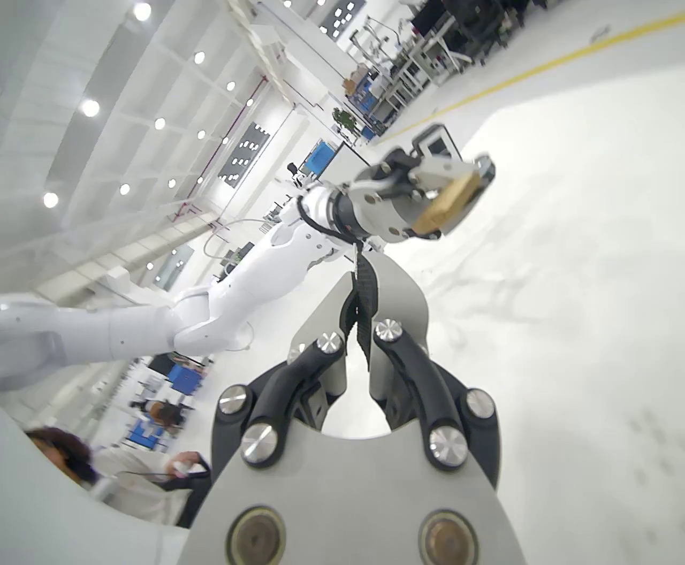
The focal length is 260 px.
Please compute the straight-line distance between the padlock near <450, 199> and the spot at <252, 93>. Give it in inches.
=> approx 271.0 inches
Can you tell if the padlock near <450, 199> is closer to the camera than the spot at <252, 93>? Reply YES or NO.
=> YES
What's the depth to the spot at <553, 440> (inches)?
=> Depth: 6.3 inches.
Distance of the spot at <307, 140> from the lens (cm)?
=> The camera is 594.8 centimetres from the spot at <307, 140>.
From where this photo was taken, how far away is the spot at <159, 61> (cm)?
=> About 309.6 centimetres from the camera.
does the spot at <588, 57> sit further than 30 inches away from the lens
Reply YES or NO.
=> YES
